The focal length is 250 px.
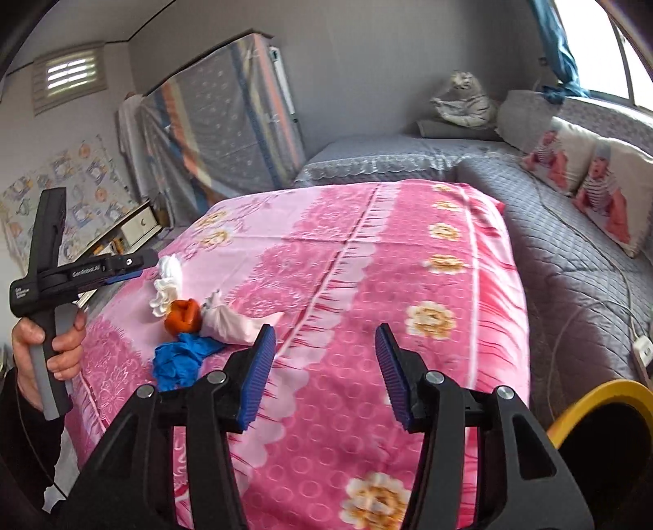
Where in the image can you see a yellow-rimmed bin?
[603,432]

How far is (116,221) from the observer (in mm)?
2047

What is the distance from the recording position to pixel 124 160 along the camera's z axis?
2095 millimetres

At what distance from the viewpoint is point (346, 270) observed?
0.322 metres

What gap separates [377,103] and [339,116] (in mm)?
375

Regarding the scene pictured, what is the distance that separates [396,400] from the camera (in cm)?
7.9

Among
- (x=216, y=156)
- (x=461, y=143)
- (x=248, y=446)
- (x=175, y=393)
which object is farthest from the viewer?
(x=216, y=156)

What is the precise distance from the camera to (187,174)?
2118 mm

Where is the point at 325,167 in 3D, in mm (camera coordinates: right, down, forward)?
(-7, -576, 1403)

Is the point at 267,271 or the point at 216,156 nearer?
the point at 267,271

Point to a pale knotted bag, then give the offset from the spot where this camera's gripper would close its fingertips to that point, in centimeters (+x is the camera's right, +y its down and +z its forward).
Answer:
(232, 321), offset (-9.9, 2.3, 11.7)

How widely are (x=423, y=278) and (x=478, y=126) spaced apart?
2.012 metres

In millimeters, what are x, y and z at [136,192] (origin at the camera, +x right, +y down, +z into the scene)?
(-2323, -886, 2323)

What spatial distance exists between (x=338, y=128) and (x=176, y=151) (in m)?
1.603

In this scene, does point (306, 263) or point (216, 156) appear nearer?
point (306, 263)

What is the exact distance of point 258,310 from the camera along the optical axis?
0.301 meters

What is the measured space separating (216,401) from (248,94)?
2134 millimetres

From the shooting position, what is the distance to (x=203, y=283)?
378 mm

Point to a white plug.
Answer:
(643, 351)

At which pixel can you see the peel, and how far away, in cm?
[184, 316], 27.7 cm

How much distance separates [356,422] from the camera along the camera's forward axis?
15.9 centimetres
